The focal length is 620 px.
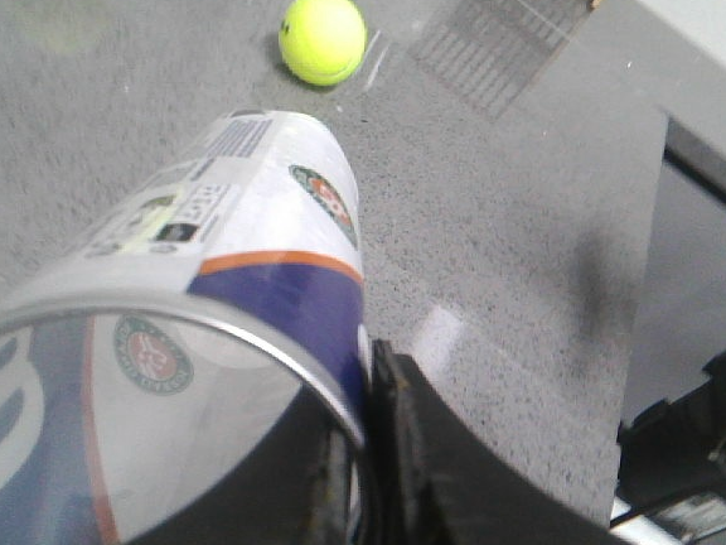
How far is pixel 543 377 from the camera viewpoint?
1.338ft

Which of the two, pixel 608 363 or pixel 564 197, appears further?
pixel 564 197

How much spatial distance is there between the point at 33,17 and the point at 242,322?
39.7cm

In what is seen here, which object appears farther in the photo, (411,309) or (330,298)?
(411,309)

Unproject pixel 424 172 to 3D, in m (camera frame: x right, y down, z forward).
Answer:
(0.049, -0.081, 0.495)

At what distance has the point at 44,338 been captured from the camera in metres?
0.128

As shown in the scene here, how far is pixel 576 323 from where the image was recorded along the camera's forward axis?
462 mm

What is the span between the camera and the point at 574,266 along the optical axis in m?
0.510

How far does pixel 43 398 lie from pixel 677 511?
1.507 feet

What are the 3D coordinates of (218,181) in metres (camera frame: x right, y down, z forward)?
(-0.033, -0.021, 0.140)

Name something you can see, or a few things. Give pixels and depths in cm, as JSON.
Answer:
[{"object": "tennis ball can", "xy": [301, 298], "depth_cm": 10.7}]

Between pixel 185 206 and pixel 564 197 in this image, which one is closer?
pixel 185 206

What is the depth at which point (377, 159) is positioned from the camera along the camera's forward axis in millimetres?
476

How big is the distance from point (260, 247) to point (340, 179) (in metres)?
0.071

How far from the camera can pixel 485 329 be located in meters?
0.410

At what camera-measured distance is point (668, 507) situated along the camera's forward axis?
44.1cm

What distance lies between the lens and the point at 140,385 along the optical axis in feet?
0.469

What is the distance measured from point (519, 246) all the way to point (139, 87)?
0.302 metres
